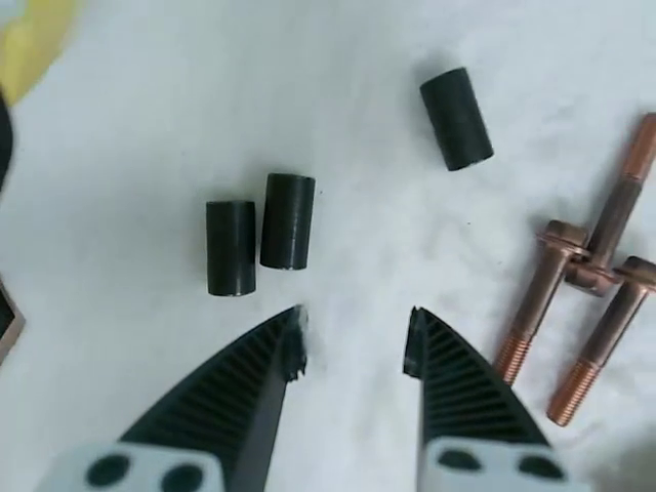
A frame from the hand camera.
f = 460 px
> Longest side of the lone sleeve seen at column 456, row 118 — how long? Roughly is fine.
It comes to about 34 millimetres.
